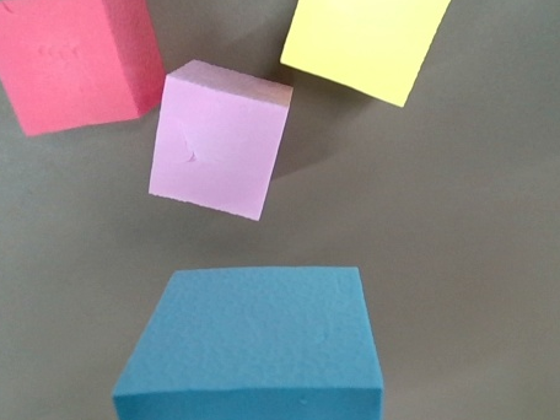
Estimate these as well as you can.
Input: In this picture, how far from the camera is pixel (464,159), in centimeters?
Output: 29.3 centimeters
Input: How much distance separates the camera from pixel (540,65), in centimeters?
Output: 26.8 centimeters
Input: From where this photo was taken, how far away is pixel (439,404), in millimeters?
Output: 381 millimeters
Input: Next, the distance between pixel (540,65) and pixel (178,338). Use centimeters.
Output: 25.6 centimeters
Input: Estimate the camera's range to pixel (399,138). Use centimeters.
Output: 29.1 centimeters
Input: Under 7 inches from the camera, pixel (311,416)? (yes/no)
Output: yes
